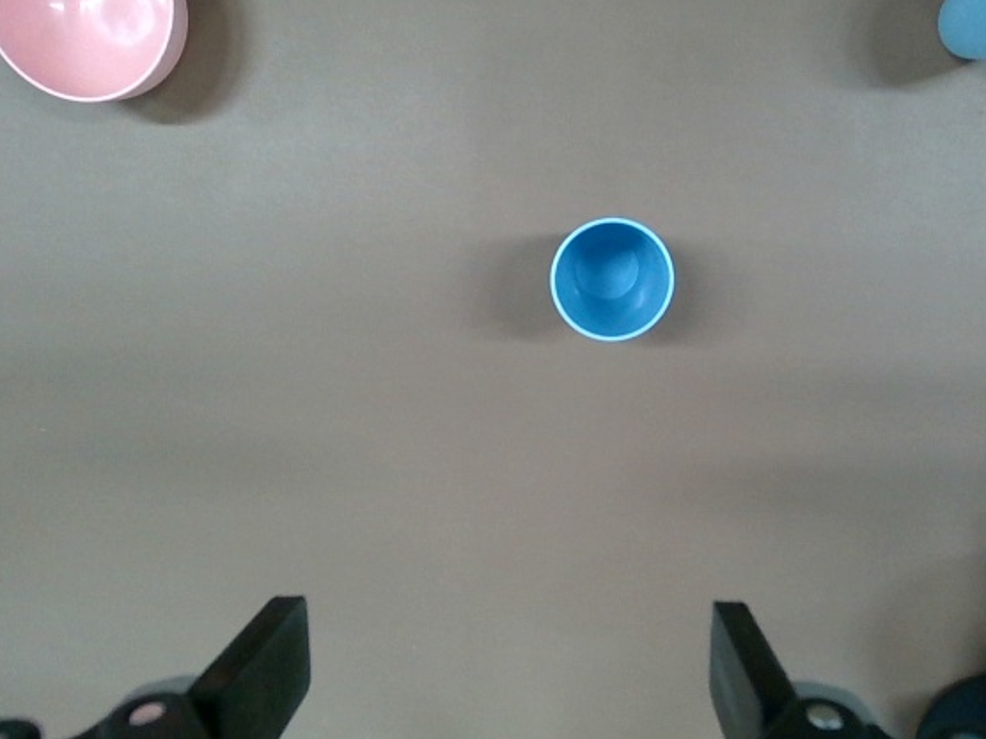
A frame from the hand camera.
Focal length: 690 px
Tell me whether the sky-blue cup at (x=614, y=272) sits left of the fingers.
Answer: nope
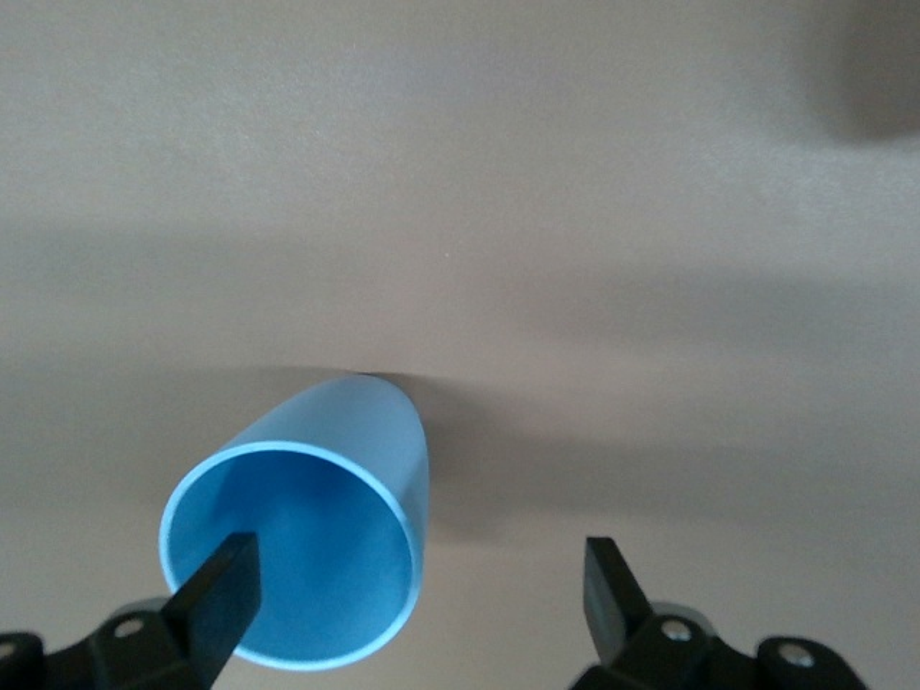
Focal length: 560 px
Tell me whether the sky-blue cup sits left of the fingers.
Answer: yep
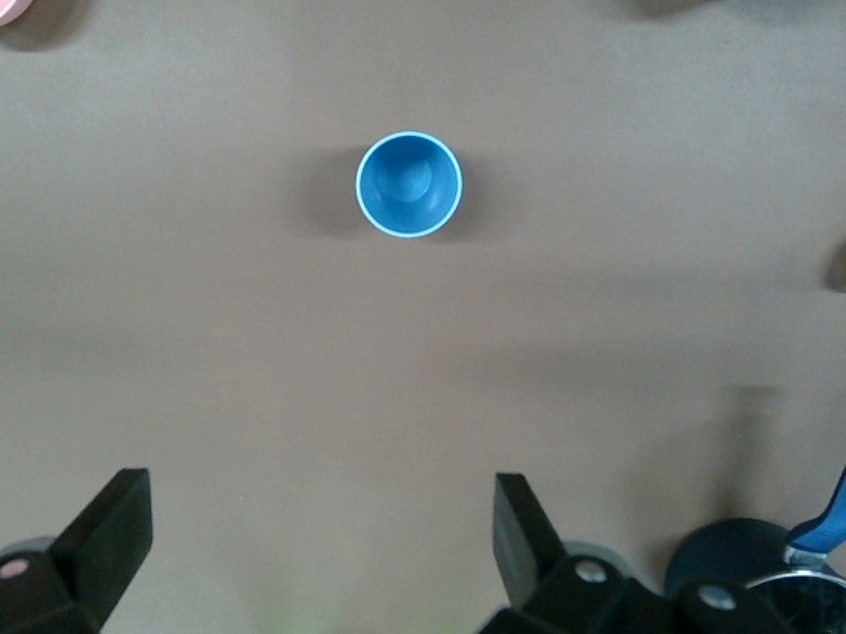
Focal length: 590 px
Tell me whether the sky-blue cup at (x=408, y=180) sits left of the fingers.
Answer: nope
